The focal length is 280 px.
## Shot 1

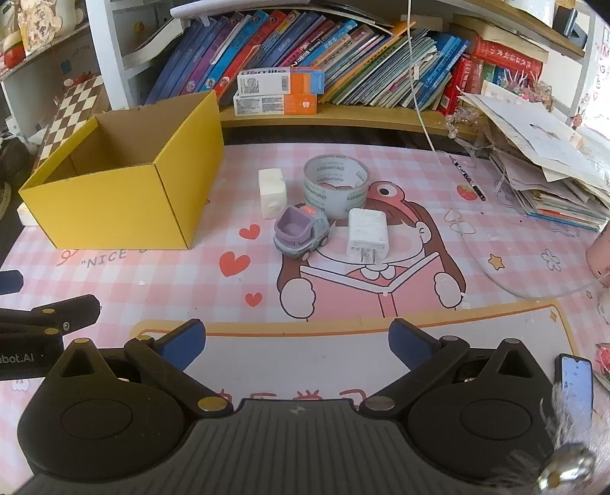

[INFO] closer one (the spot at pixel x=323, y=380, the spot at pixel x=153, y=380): spot at pixel x=153, y=380
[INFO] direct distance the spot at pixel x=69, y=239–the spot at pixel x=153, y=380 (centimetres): 37.2
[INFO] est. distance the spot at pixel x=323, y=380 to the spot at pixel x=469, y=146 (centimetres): 47.5
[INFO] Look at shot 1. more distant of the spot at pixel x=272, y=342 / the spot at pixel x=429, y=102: spot at pixel x=429, y=102
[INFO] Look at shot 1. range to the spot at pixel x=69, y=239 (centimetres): 30.7
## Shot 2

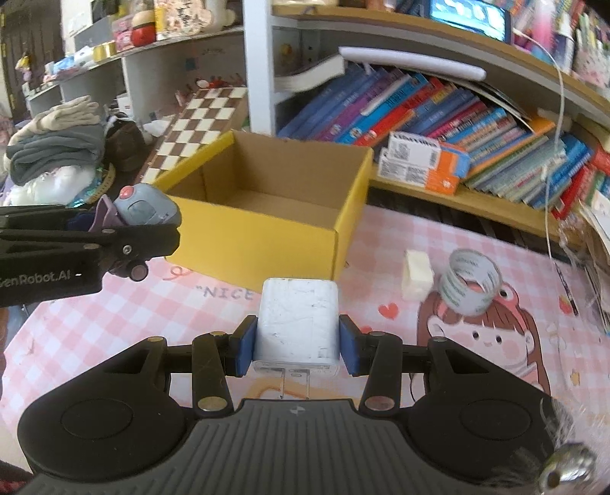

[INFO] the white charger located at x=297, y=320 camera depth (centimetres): 13.1
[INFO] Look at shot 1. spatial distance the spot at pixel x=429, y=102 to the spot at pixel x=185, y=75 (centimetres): 49.0
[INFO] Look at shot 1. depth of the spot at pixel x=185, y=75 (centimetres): 44.2
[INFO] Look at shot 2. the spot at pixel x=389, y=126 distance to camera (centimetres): 46.3
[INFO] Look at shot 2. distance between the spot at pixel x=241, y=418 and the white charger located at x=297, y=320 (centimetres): 8.1
